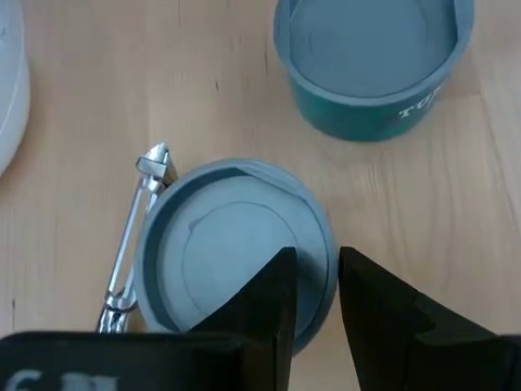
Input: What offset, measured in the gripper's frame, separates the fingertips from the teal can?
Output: Right 20 mm, then up 57 mm, then forward 30 mm.
